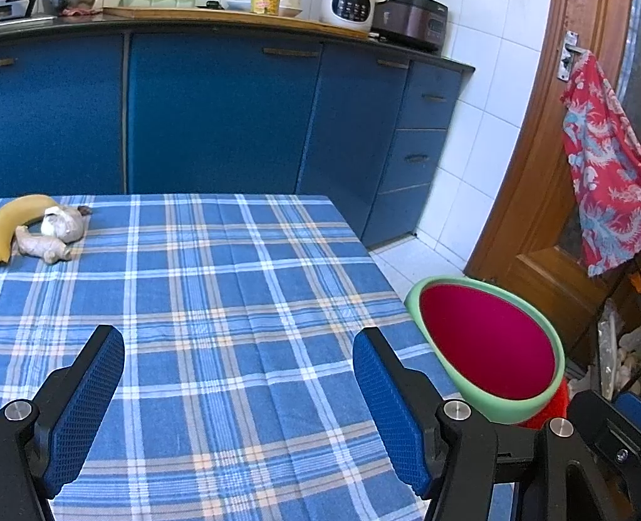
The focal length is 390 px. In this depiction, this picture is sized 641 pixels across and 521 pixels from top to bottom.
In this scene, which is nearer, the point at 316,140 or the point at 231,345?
the point at 231,345

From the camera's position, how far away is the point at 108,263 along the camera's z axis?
383mm

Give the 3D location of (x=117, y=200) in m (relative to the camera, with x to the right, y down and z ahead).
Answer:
(-0.283, -0.083, 0.484)

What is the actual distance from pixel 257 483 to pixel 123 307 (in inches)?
8.41

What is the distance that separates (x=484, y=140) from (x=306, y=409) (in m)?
1.377

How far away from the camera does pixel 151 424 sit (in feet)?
0.841

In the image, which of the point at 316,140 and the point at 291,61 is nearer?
the point at 291,61

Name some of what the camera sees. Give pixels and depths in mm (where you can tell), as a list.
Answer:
- wooden door [639, 51]
- red cloth [621, 171]
- yellow banana [12, 221]: 354 mm
- blue plaid table [212, 340]: 342 mm
- garlic bulb [64, 221]: 374 mm

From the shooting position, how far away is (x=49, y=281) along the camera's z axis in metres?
0.335

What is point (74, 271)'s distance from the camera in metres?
0.357

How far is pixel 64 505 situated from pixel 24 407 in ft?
0.688

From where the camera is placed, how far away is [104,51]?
0.516 metres

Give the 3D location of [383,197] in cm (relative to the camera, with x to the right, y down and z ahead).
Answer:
(23.3, -22.4, 138.0)

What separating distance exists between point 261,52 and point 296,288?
56.6 centimetres

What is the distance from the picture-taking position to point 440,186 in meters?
1.574

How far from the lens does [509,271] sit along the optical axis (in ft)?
4.638

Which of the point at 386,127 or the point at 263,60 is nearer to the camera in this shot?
the point at 263,60

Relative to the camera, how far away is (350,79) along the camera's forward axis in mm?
946
